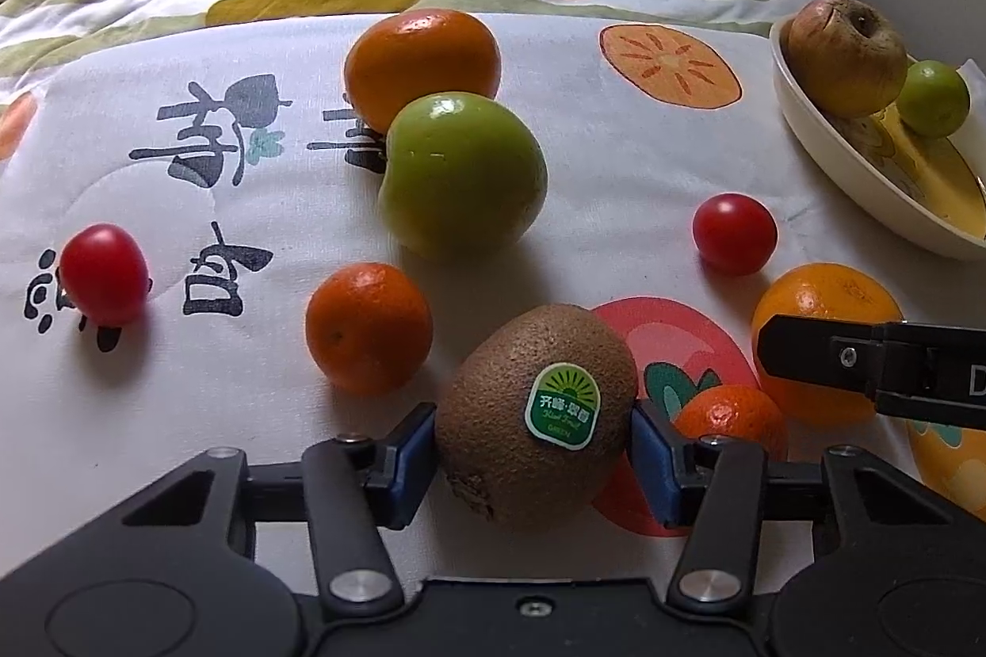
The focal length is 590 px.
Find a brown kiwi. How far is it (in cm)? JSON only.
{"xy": [539, 410], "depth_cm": 13.2}
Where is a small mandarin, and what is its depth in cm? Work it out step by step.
Pixel: (371, 327)
Edge pixels: (331, 275), (407, 383)
Size in the image = sqrt((407 - 331)**2 + (383 - 275)**2) = 132 px
Physical size ~ 3.7 cm
Distance from the camera = focal length * physical size / size in the image = 590 * 3.7 / 132 = 16.5 cm
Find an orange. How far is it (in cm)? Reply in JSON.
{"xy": [422, 58], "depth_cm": 20.4}
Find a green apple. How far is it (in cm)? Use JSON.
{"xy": [462, 174], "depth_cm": 17.6}
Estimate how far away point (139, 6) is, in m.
0.568
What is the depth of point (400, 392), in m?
0.175
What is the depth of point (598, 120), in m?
0.270
